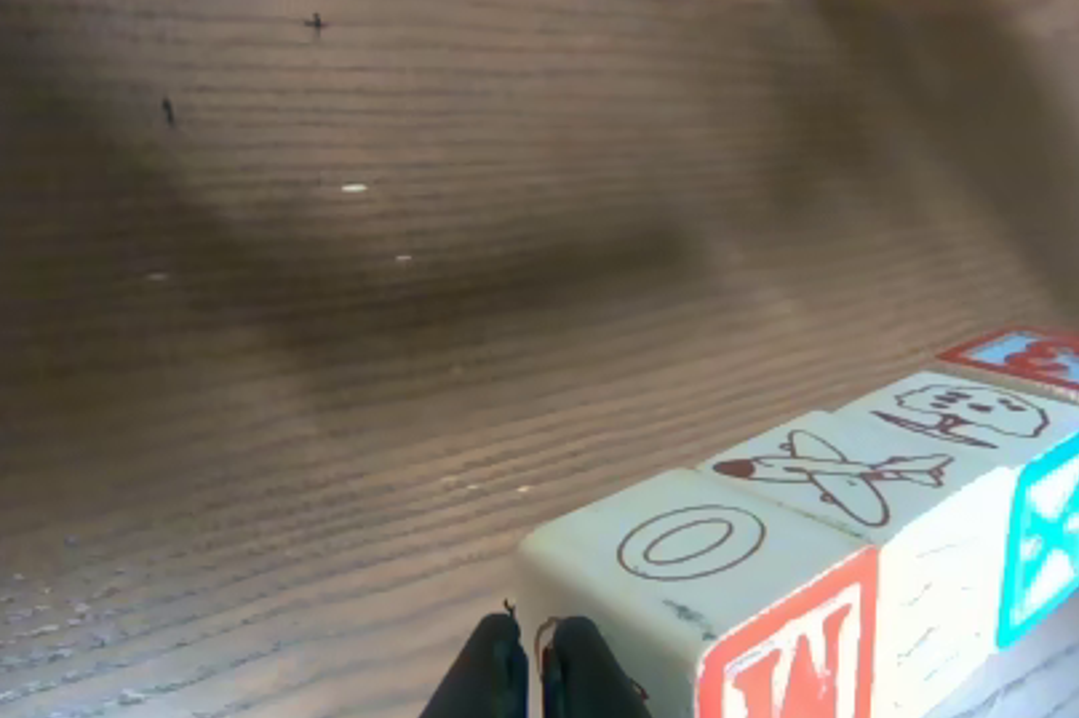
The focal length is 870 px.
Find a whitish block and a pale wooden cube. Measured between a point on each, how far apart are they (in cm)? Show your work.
Whitish block: at (722, 588), depth: about 9.3 cm
Pale wooden cube: at (904, 489), depth: about 11.2 cm
Offset in the image plane: about 2.9 cm
Depth offset = 11.2 - 9.3 = 1.9 cm
Distance = sqrt(offset in the image plane^2 + depth offset^2) = sqrt(2.9^2 + 1.9^2) = 3.5 cm
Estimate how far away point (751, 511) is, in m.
0.11
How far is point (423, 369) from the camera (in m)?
0.19
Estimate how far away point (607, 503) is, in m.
0.11
